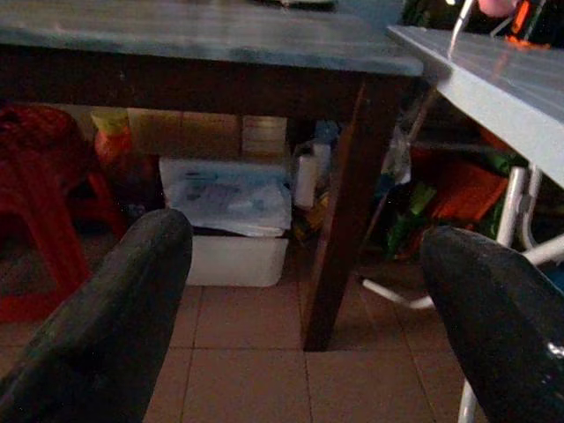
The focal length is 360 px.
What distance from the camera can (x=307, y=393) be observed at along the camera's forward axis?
2.657 ft

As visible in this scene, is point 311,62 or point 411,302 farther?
point 411,302

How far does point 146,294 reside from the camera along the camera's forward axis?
0.070 m

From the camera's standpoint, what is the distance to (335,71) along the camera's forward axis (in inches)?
18.77

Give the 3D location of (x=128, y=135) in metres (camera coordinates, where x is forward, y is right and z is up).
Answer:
(1.026, -0.453, 0.217)

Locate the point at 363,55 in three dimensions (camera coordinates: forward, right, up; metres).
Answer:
(0.463, 0.101, 0.201)

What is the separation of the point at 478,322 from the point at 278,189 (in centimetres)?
89.2

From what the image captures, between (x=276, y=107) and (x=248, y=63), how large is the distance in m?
0.073

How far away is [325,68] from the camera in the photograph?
1.509 ft

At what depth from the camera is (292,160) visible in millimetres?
1044

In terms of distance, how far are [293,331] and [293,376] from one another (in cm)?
11.9

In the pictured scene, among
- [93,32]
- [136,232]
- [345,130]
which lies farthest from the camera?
[345,130]

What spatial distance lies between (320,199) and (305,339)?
0.370 meters

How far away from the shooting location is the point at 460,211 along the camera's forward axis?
0.985 metres

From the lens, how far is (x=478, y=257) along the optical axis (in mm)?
80

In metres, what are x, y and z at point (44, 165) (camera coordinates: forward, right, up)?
(0.678, -0.460, 0.087)

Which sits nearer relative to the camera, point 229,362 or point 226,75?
point 226,75

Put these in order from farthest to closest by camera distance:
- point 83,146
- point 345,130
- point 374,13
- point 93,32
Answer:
point 374,13
point 83,146
point 345,130
point 93,32

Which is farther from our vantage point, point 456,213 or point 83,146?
point 456,213

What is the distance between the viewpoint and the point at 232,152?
3.398 ft

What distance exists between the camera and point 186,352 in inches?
33.95

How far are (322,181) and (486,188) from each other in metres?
0.433

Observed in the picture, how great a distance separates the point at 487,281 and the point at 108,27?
520 mm
